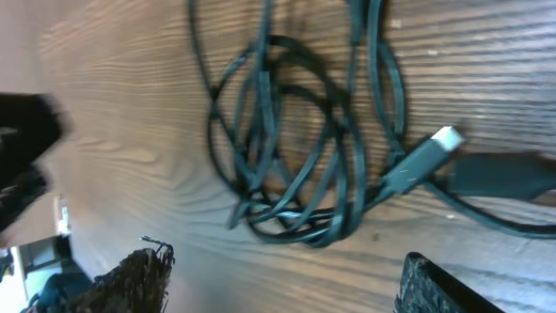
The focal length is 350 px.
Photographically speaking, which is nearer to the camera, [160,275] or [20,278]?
[160,275]

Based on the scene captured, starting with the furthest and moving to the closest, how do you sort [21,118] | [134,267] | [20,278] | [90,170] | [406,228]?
[20,278]
[90,170]
[406,228]
[21,118]
[134,267]

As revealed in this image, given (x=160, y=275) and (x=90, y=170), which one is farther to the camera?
(x=90, y=170)

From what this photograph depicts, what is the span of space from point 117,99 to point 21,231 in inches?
17.53

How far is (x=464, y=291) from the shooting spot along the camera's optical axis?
0.229ft

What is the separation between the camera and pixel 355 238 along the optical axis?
174 millimetres

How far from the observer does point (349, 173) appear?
0.511 feet

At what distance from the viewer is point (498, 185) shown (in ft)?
0.377

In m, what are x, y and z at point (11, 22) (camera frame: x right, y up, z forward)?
(-0.469, 0.235, 0.608)

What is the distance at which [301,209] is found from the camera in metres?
0.183

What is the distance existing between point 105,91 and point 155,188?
145mm

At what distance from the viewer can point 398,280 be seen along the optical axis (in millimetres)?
161

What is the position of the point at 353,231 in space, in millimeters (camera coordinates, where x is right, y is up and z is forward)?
(35, -34, 160)

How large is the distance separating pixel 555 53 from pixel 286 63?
11.7 cm

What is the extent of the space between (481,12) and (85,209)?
2.001 ft

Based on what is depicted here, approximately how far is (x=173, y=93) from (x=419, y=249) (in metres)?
0.220

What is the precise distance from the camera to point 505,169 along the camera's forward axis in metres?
0.115

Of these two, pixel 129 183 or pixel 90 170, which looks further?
pixel 90 170

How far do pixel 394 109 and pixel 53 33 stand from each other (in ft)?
1.896

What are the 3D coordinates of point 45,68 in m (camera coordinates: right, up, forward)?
(-0.409, 0.154, 0.610)

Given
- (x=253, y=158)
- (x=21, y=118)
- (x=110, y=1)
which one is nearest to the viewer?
(x=21, y=118)

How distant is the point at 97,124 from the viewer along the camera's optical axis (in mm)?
446

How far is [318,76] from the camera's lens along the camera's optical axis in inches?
6.57
